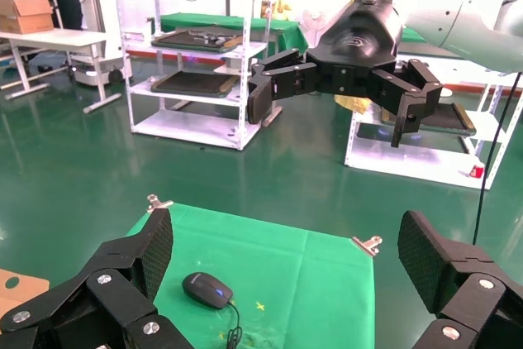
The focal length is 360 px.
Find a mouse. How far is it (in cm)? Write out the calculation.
Position in the image: (202, 287)
Opposite edges: (185, 278), (228, 300)
Size in pixels = √((228 - 185)² + (300 - 278)²) = 48 px
Physical size ≈ 9.6 cm
Depth = focal length × physical size / size in pixels = 360 × 9.6 / 48 = 72.0 cm
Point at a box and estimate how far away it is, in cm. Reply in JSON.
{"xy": [18, 16], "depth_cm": 301.1}
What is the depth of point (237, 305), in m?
0.69
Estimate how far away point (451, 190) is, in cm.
239.4
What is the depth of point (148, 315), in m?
0.09
